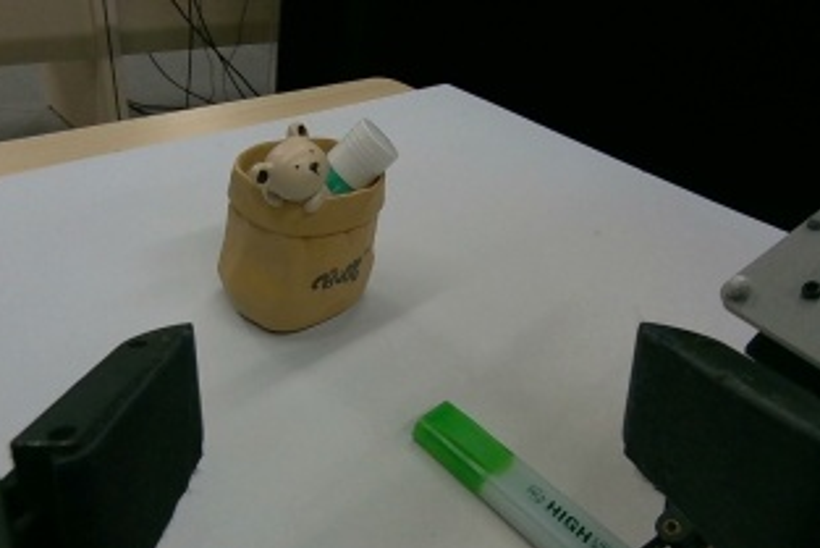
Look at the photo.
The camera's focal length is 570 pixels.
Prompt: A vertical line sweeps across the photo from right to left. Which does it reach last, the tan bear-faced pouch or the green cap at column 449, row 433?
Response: the tan bear-faced pouch

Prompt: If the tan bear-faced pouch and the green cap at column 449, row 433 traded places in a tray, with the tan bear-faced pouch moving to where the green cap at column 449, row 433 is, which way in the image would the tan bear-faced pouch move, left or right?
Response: right

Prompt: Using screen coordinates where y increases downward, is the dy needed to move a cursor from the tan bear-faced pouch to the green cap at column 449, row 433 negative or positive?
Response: positive

